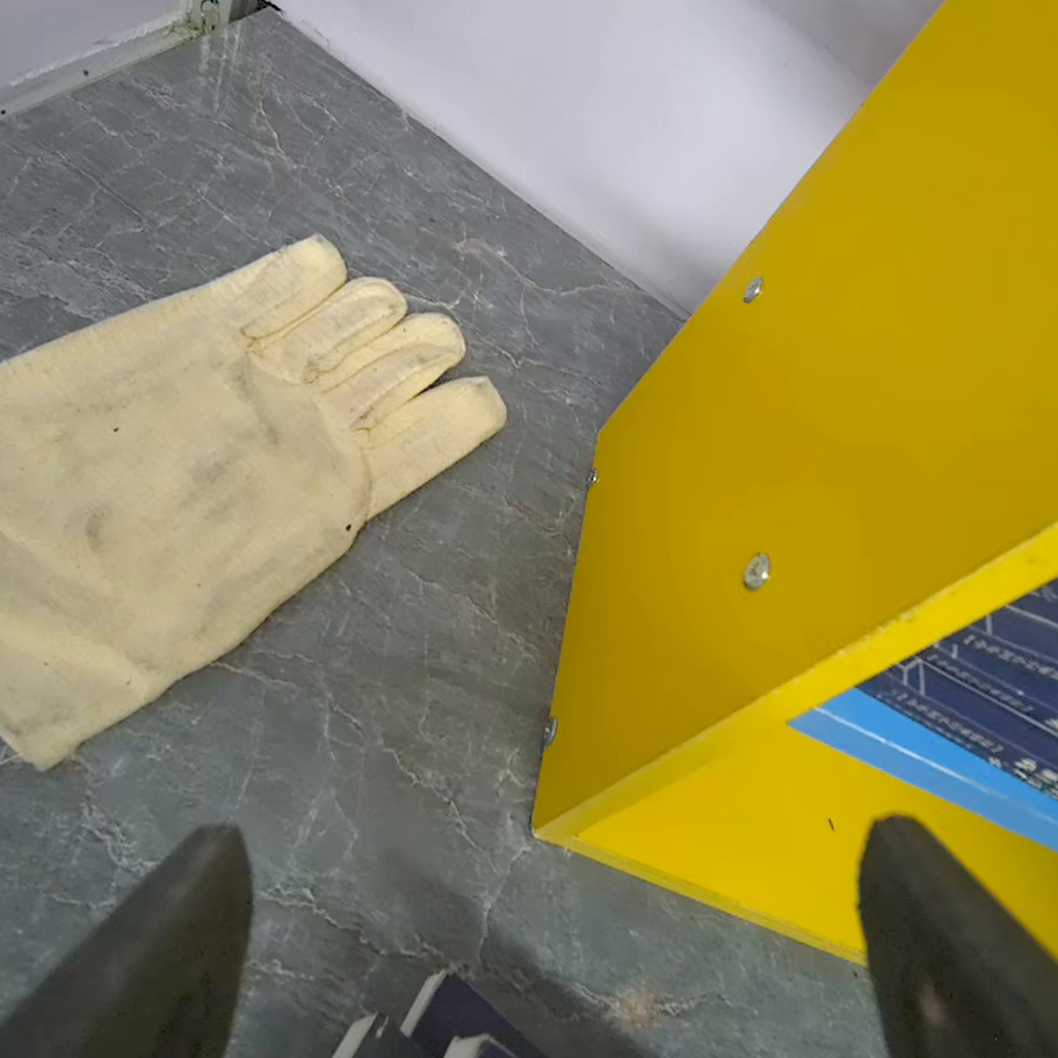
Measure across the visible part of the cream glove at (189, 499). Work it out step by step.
True size: about 13.7 cm
Opposite edges: (80, 331), (266, 616)
Size in pixels = sqrt((266 - 80)^2 + (616 - 331)^2) = 340 px
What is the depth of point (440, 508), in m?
0.359
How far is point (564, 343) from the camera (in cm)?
46.3
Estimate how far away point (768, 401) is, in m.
0.261
